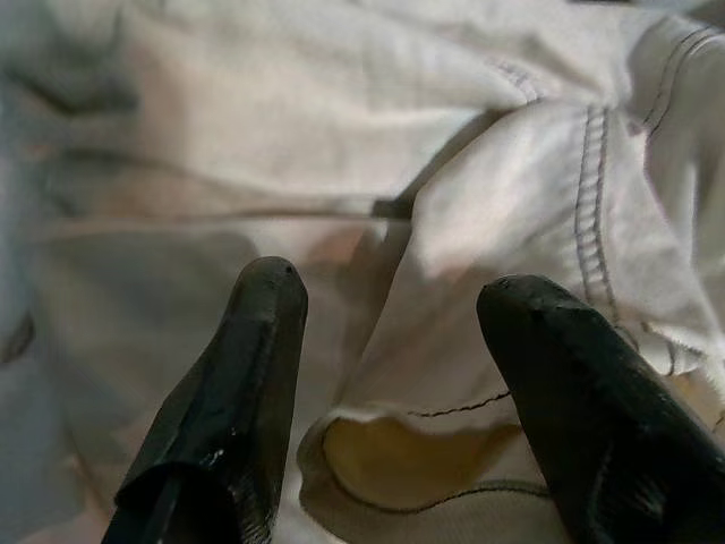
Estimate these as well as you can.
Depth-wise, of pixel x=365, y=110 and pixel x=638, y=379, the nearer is pixel x=638, y=379.
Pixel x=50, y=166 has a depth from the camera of 0.118m.
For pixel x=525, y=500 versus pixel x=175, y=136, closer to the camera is pixel x=525, y=500.
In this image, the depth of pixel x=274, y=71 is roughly 0.117m.
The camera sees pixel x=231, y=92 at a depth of 0.115m.
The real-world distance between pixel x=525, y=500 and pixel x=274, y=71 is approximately 0.111m.
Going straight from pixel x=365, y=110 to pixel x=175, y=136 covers 0.052m.
